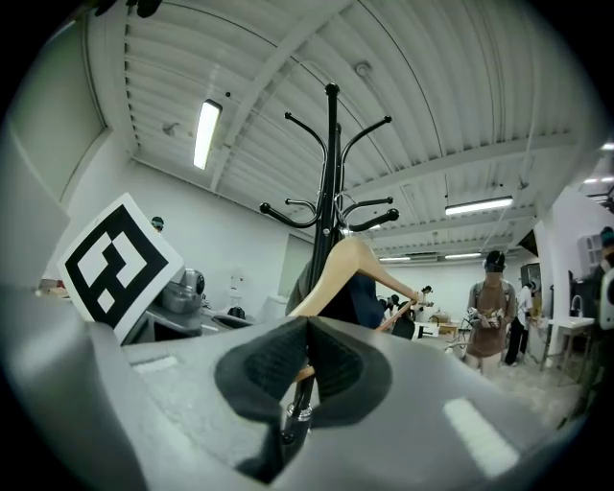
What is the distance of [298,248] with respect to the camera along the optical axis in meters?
4.079

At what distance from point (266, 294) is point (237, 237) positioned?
1515 mm

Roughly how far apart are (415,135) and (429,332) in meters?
2.316

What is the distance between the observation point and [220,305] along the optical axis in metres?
2.643

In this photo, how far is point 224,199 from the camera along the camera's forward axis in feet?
9.833

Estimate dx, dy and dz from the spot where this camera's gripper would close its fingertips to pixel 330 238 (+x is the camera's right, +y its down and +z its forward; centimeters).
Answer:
(5.0, -6.6, 16.8)

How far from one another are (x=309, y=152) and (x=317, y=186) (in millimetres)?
754

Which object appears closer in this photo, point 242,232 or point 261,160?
point 261,160

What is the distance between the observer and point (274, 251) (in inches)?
142.51

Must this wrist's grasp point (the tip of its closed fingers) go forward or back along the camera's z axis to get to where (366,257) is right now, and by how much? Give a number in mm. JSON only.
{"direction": "forward", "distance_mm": 88}

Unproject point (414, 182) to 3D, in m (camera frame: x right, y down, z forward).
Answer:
(1.732, -1.010, 1.933)

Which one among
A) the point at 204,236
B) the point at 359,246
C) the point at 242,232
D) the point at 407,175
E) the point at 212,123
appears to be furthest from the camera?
the point at 242,232

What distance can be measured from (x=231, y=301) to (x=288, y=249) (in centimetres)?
189.2

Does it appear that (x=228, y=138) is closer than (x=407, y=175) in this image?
Yes

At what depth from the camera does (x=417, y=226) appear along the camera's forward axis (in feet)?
9.990

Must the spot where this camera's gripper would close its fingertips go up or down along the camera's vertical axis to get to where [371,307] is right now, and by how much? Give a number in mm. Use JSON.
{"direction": "down", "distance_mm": 53}

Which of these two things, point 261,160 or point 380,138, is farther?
point 261,160

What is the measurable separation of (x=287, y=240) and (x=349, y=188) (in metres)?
2.144

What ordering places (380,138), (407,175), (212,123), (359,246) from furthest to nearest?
(407,175) > (380,138) > (212,123) > (359,246)

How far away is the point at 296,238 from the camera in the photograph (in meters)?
4.094

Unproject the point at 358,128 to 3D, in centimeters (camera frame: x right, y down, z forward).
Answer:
(59.1, -136.3, 138.7)

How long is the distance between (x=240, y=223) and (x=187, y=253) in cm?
130.8

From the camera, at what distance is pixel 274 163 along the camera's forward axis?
84.56 inches

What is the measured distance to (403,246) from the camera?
13.703ft

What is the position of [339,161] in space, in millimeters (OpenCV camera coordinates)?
(82, -219, 347)

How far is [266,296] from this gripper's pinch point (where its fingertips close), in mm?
3565

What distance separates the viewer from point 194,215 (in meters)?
2.557
